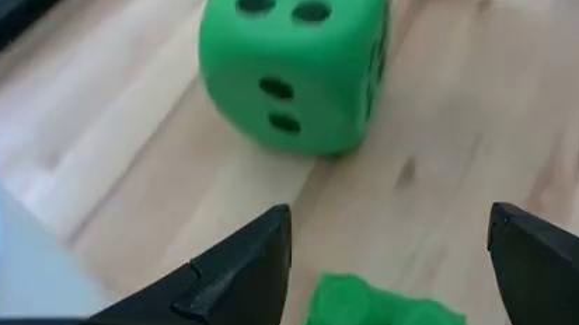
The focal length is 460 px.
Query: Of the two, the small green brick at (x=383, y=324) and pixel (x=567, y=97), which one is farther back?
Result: pixel (x=567, y=97)
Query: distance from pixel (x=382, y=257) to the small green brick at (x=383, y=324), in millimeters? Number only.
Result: 47
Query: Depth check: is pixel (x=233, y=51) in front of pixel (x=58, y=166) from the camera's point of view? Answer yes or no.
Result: Yes.
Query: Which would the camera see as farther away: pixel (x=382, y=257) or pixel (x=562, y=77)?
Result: pixel (x=562, y=77)
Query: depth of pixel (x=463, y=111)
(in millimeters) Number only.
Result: 251
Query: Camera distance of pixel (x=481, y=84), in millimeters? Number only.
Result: 258
